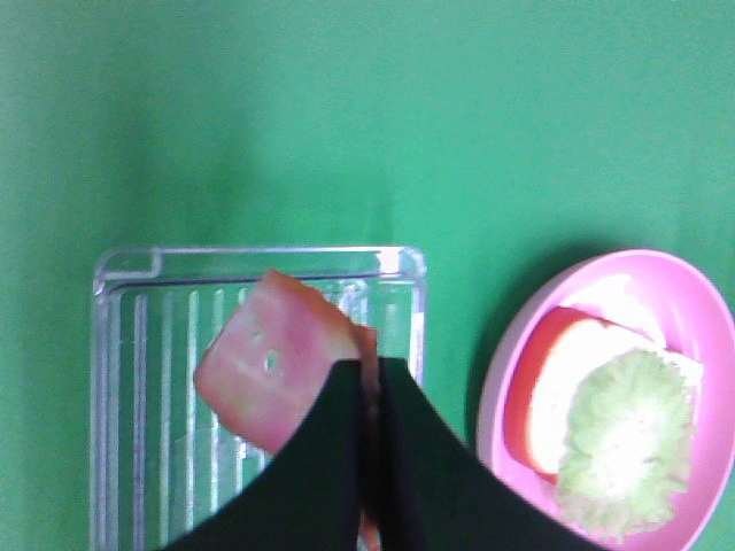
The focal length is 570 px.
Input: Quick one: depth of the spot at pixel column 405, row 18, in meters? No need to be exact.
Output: 0.29
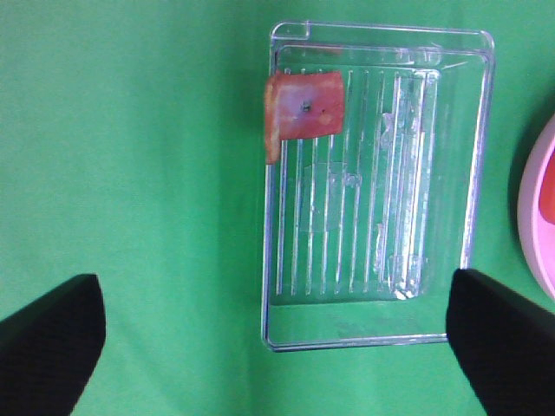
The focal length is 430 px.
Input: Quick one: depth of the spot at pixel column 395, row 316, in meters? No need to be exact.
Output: 0.33
